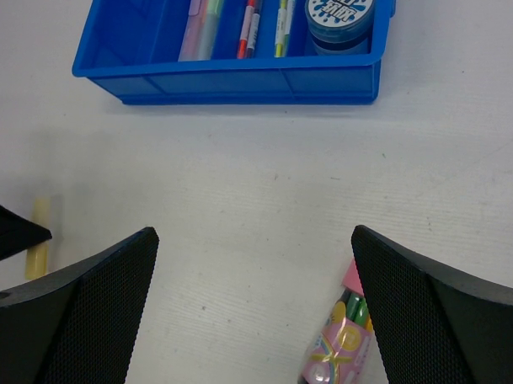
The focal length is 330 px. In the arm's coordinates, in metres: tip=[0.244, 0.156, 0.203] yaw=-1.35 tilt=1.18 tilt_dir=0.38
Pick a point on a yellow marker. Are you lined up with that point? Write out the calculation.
Yellow marker: at (40, 249)
Going straight down, the gripper lands at: (326, 255)
Offset right in the image ≈ -0.352 m
Offset up in the image ≈ 0.012 m
Image right, in the arm's axes = (cos(yaw), sin(yaw)) = (cos(-1.35), sin(-1.35)) = (0.219, -0.976)
Image up, in the arm's axes = (-sin(yaw), cos(yaw)) = (0.976, 0.219)
Move = offset right × image right + offset up × image up = -0.352 × (0.219, -0.976) + 0.012 × (0.976, 0.219) = (-0.065, 0.346) m
Target = tip + move = (0.244, 0.156) + (-0.065, 0.346) = (0.179, 0.502) m
Length of the move = √((-0.065)² + 0.346²) = 0.352 m
Lined up (within 0.02 m)? 0.352 ≥ 0.02, so no
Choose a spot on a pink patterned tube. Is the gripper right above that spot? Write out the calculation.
Pink patterned tube: at (339, 350)
Going straight down, the gripper lands at: (326, 255)
Offset right in the image ≈ 0.013 m
Offset up in the image ≈ -0.078 m
Image right, in the arm's axes = (cos(yaw), sin(yaw)) = (cos(-1.35), sin(-1.35)) = (0.219, -0.976)
Image up, in the arm's axes = (-sin(yaw), cos(yaw)) = (0.976, 0.219)
Move = offset right × image right + offset up × image up = 0.013 × (0.219, -0.976) + (-0.078) × (0.976, 0.219) = (-0.073, -0.030) m
Target = tip + move = (0.244, 0.156) + (-0.073, -0.030) = (0.171, 0.126) m
Length of the move = √((-0.073)² + (-0.030)²) = 0.079 m
Lined up (within 0.02 m)? 0.079 ≥ 0.02, so no
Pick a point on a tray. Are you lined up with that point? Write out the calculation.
Tray: at (235, 84)
Going straight down, the gripper lands at: (326, 255)
Offset right in the image ≈ -0.080 m
Offset up in the image ≈ 0.180 m
Image right, in the arm's axes = (cos(yaw), sin(yaw)) = (cos(-1.35), sin(-1.35)) = (0.219, -0.976)
Image up, in the arm's axes = (-sin(yaw), cos(yaw)) = (0.976, 0.219)
Move = offset right × image right + offset up × image up = -0.080 × (0.219, -0.976) + 0.180 × (0.976, 0.219) = (0.158, 0.117) m
Target = tip + move = (0.244, 0.156) + (0.158, 0.117) = (0.402, 0.273) m
Length of the move = √(0.158² + 0.117²) = 0.197 m
Lined up (within 0.02 m)? 0.197 ≥ 0.02, so no
